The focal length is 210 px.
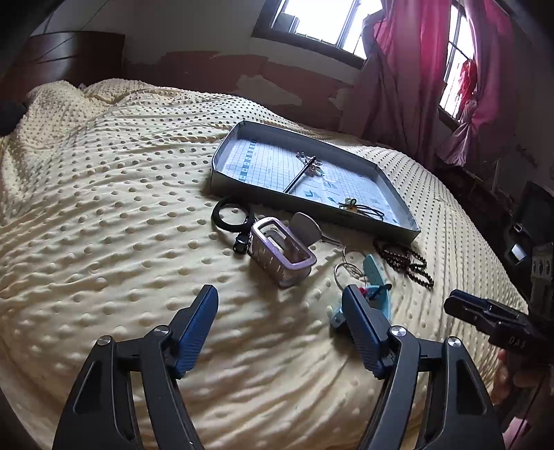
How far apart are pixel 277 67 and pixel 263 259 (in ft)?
3.846

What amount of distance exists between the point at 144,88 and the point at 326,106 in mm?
926

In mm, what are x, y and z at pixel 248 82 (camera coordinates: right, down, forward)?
(-167, -833, 957)

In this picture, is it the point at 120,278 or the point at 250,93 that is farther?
the point at 250,93

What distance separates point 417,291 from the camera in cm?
22.4

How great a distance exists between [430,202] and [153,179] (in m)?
0.617

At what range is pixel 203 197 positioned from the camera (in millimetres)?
234

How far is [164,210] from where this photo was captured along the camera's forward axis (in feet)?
0.619

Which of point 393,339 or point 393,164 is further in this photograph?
point 393,164

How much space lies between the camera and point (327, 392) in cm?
12.5

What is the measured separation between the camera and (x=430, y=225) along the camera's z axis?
15.36 inches

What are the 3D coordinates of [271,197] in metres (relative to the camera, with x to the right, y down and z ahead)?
(-0.008, -0.043, 0.255)

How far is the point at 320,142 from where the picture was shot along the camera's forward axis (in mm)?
446

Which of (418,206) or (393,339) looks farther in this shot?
(418,206)

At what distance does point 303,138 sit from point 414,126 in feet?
3.147

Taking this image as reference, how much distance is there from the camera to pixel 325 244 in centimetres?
24.9

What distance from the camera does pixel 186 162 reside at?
0.280 meters

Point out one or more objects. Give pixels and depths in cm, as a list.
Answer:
- black strap (229,215): 22.2 cm
- small lilac slotted basket (282,256): 17.0 cm
